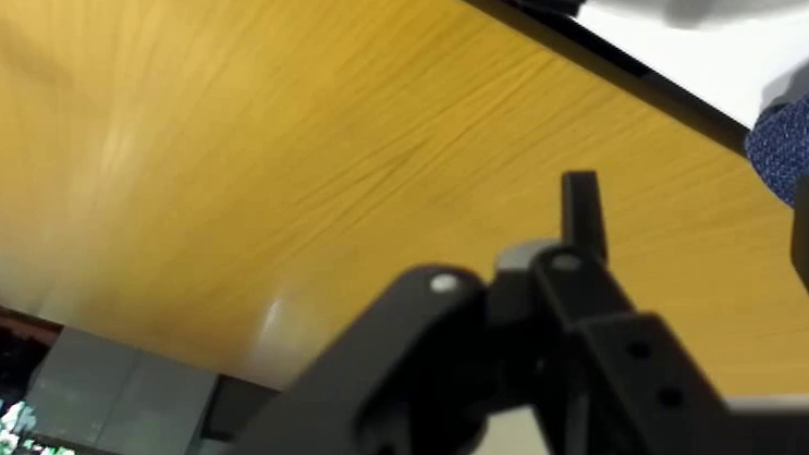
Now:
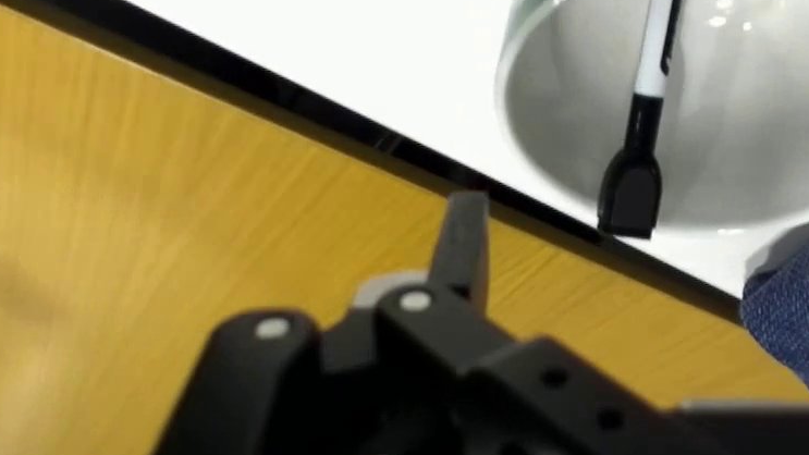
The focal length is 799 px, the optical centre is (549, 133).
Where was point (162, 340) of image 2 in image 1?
[163, 113]
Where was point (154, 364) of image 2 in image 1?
[160, 137]
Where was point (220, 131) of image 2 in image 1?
out of view
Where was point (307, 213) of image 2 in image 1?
out of view
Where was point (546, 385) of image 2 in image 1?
on the gripper
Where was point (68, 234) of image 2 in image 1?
out of view
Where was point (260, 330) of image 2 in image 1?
on the gripper
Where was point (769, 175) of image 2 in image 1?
out of view
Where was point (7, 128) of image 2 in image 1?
out of view
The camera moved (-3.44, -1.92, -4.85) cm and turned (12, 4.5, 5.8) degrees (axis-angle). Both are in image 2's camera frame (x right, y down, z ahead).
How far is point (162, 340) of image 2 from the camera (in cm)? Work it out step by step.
Same point in image 1: (163, 113)
Lens distortion: small
With the camera's turn undone = (163, 113) rotated by (-12, -4.5, -5.8) degrees = (81, 330)
Disparity in x = 81 - 162 = -81 px
Pixels from centre = 81 - 549 = -468 px
Depth = (focal length * move right - pixels from centre * move ahead) / disparity = (799 * (-3.44) - (-468) * (-4.85)) / (-81) = (-2748.56 - 2269.8) / (-81) = -5018.36 / (-81) = 62.0 cm
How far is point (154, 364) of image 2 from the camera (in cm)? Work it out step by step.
Same point in image 1: (160, 137)
Lens distortion: small
With the camera's turn undone = (160, 137) rotated by (-12, -4.5, -5.8) degrees = (77, 357)
Disparity in x = 77 - 154 = -77 px
Pixels from centre = 77 - 549 = -472 px
Depth = (focal length * move right - pixels from centre * move ahead) / disparity = (799 * (-3.44) - (-472) * (-4.85)) / (-77) = (-2748.56 - 2289.2) / (-77) = -5037.76 / (-77) = 65.4 cm
